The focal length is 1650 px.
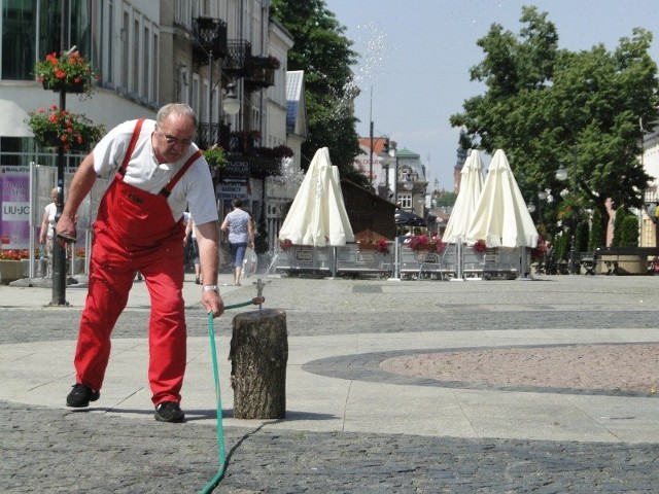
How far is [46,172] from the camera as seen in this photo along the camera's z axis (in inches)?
1188

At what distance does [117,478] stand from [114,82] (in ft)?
121

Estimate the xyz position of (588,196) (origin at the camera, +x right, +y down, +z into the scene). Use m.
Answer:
(12.22, -2.40, 77.88)

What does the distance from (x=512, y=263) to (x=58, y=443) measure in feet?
113

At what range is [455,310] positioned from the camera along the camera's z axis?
2456cm

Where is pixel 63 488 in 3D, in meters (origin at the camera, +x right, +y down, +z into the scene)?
(-1.13, 1.02, 6.98)

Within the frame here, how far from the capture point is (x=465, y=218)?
147ft

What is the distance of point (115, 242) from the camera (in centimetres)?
942

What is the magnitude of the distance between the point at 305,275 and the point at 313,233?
4.15ft

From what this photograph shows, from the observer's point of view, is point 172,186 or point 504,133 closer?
point 172,186

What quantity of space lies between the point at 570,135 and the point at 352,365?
63584 mm

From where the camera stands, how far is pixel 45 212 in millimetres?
28719

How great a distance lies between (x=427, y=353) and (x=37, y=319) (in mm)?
6519

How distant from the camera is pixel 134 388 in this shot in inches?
456

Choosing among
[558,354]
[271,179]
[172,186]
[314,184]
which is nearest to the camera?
[172,186]

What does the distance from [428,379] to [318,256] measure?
28.2m

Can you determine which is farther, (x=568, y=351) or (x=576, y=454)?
(x=568, y=351)

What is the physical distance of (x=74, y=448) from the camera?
26.9ft

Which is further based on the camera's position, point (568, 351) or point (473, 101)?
point (473, 101)

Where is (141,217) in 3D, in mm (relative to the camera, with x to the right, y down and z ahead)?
(-1055, -165, 9266)

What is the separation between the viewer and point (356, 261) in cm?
4116

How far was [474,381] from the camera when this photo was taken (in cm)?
1248

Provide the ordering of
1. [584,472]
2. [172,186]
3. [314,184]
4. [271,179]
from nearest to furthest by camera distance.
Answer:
[584,472] → [172,186] → [314,184] → [271,179]
